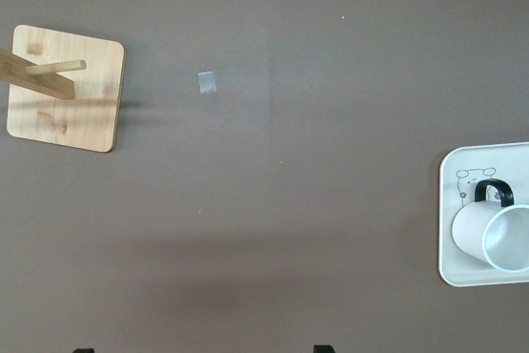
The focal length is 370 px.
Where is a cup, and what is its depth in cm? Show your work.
Pixel: (481, 233)
Endpoints: (483, 260), (514, 202)
Apparent size = √((514 - 483)² + (260 - 202)²) = 66 px
True size ≈ 8.7 cm
Depth = focal length · true size / apparent size = 370 · 8.7 / 66 = 48.8 cm
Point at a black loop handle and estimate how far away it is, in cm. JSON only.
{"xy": [505, 192], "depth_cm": 49.9}
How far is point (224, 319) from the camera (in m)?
0.594
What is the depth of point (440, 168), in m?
0.558
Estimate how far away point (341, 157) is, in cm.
55.8
